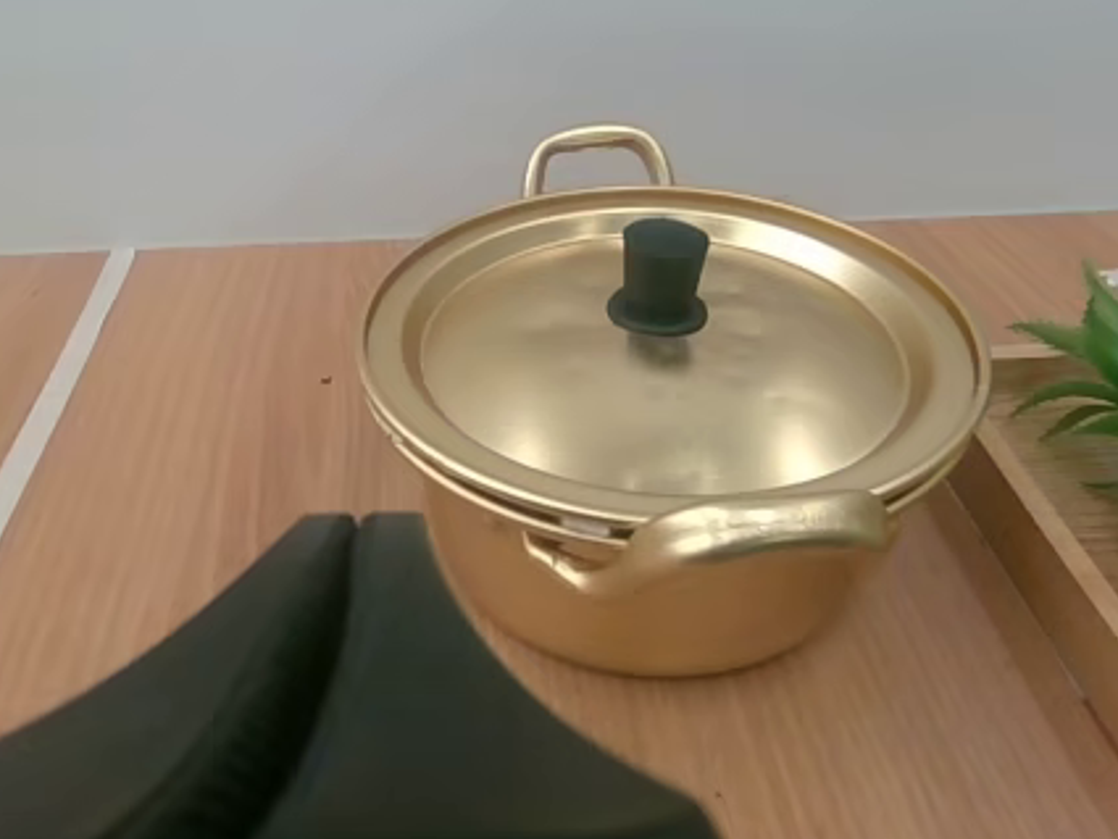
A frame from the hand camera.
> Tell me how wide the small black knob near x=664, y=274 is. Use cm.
My estimate is 2.1cm.
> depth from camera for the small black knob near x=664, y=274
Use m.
Roughly 0.268m from the viewpoint.
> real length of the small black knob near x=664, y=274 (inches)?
I make the small black knob near x=664, y=274 about 1.3in.
